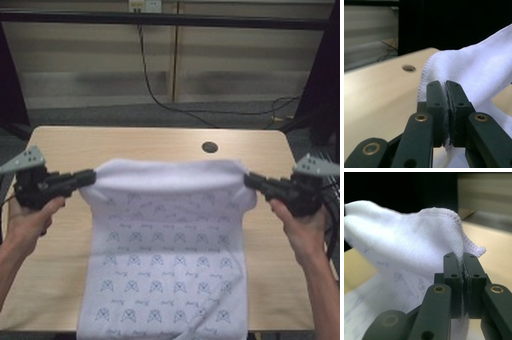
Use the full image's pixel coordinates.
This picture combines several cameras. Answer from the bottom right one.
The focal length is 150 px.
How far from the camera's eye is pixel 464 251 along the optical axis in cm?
12.6

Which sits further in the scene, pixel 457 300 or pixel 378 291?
pixel 378 291

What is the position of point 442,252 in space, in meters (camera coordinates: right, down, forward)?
(0.013, -0.003, 0.133)

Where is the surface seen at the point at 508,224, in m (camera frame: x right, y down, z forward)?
(0.948, -0.366, 1.686)

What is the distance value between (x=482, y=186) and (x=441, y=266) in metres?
1.587

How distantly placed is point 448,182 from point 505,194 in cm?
55.5

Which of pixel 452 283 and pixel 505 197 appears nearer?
pixel 452 283

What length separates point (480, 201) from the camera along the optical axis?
155.2cm

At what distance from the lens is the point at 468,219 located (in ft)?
6.663

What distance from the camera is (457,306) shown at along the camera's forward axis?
0.261 feet

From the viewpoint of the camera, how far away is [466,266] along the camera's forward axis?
0.291 ft

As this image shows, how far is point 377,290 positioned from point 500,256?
334mm

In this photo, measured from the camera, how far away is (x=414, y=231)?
0.168m

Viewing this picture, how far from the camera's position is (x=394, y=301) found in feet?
1.152

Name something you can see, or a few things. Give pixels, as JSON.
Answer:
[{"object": "stitched hem", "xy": [461, 231]}]

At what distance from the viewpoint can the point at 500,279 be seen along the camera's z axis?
0.335 m

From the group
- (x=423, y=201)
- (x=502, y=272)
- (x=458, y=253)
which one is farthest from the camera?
(x=423, y=201)
